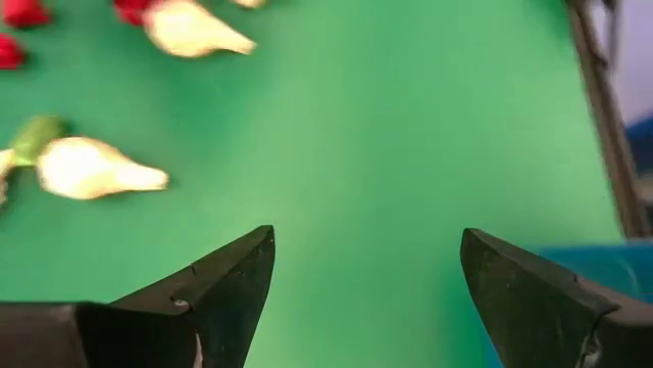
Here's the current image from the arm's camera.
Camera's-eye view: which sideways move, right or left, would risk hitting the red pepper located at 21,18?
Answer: Left
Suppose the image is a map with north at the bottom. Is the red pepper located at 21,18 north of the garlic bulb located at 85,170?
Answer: No
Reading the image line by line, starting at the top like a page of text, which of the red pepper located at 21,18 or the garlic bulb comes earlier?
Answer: The red pepper
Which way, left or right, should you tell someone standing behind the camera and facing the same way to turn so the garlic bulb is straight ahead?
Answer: Left
